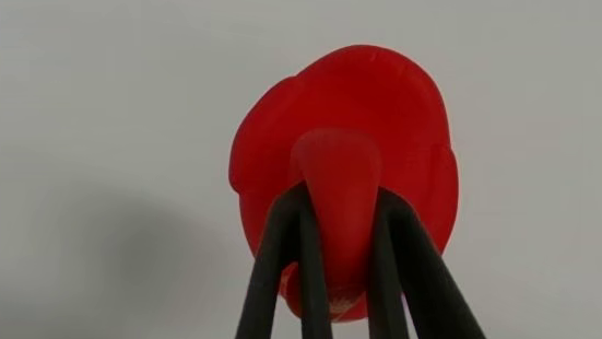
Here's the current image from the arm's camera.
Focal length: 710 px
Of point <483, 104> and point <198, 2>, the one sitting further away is point <198, 2>.
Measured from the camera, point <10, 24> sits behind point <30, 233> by 5.1 cm.
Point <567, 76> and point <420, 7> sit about 7.1 cm from each other.
